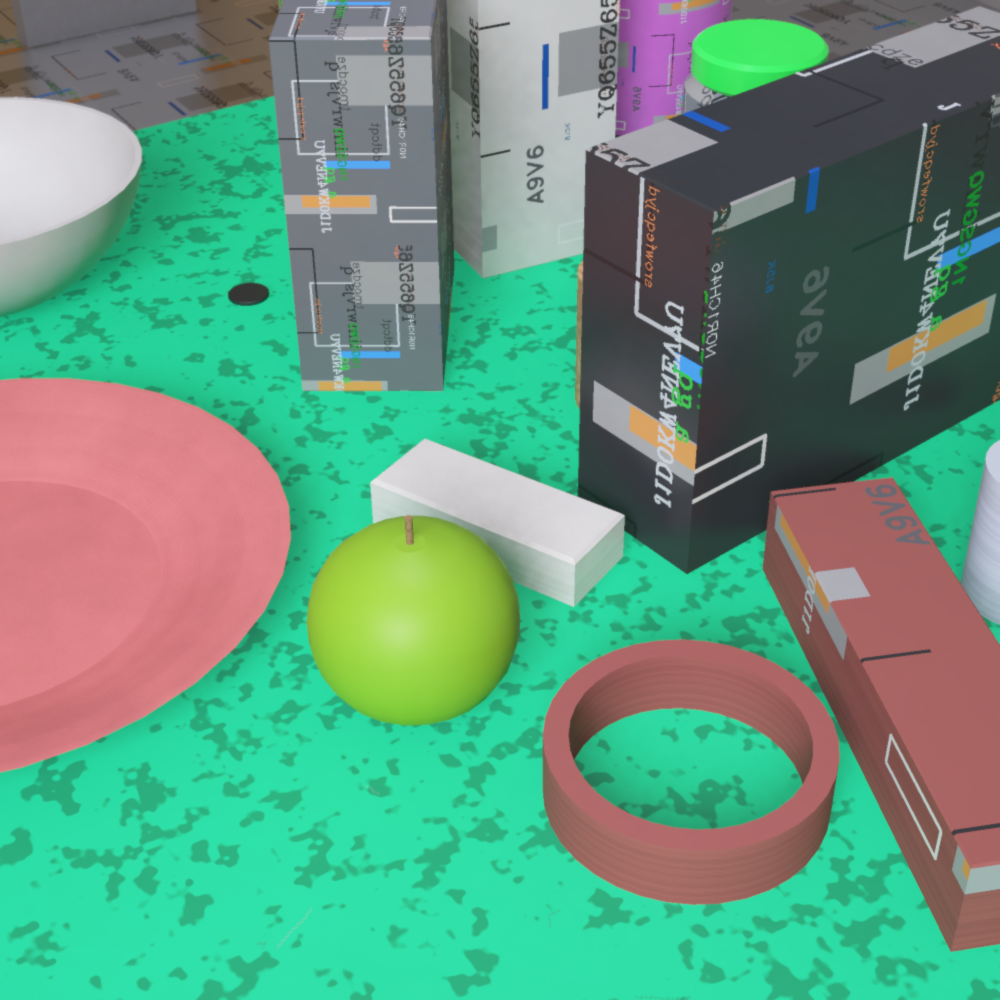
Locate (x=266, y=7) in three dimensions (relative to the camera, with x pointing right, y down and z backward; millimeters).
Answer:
(-525, -1108, -3688)

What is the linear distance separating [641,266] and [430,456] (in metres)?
0.124

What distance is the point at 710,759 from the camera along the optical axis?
21.15 inches

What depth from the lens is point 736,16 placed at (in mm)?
3615

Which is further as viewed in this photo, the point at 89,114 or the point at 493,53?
the point at 89,114

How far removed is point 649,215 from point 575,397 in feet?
0.553

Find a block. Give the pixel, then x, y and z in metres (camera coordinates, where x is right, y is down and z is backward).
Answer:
(508, 517), at (0.003, 0.006, -0.607)

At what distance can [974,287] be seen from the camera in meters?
0.649

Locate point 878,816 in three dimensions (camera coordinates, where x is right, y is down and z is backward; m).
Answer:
(0.119, 0.100, -0.517)

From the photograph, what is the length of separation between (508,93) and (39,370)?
246 mm

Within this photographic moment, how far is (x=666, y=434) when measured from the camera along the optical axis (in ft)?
1.934

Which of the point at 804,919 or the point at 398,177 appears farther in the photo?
the point at 398,177

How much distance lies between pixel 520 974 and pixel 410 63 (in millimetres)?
344

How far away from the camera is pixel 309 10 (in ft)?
2.121

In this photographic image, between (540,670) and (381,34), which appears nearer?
(540,670)

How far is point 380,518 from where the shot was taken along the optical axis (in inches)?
25.01

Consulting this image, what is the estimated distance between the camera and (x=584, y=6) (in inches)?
29.18

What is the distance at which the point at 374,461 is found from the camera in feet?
2.216
